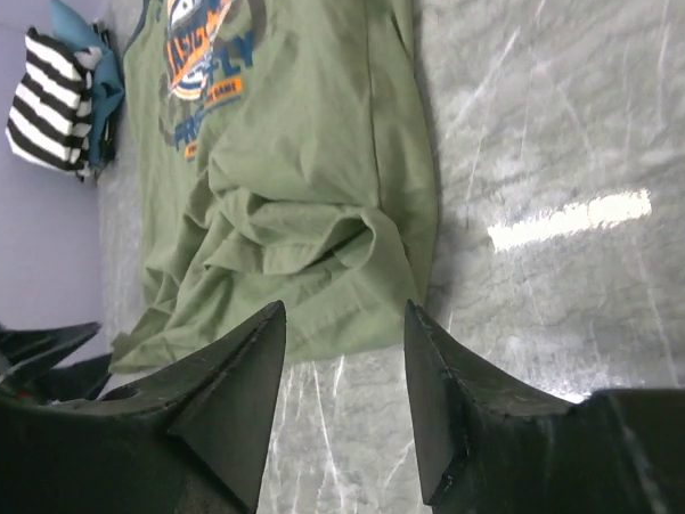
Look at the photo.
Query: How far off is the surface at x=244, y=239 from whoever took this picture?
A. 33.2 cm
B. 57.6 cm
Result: A
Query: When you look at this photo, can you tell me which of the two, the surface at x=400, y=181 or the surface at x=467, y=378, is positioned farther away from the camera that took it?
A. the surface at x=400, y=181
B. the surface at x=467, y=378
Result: A
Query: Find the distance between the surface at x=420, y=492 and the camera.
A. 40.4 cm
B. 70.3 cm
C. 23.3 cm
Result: C
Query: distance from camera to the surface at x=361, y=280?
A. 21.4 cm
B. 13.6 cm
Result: A
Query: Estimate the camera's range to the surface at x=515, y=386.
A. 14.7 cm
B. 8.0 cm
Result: B
